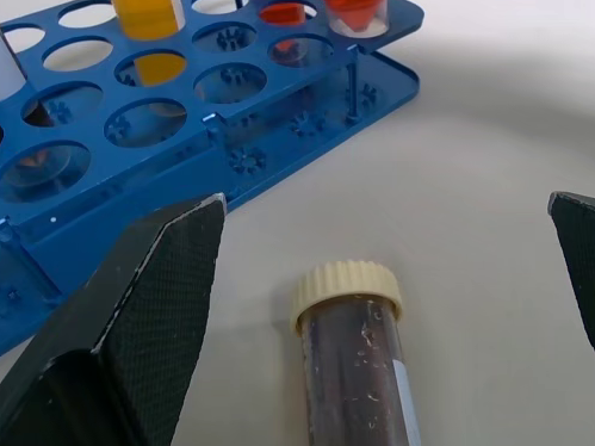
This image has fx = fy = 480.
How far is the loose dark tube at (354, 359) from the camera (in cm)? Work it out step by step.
Actual size: about 2.7 cm
Edges: (304, 366), (401, 353)
Size in the image = sqrt((401 - 304)^2 + (366 - 353)^2) = 98 px
Depth = focal length * actual size / size in the image = 480 * 2.7 / 98 = 13.2 cm
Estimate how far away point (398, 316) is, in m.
0.147
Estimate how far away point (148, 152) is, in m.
0.156
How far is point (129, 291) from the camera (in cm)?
6.2
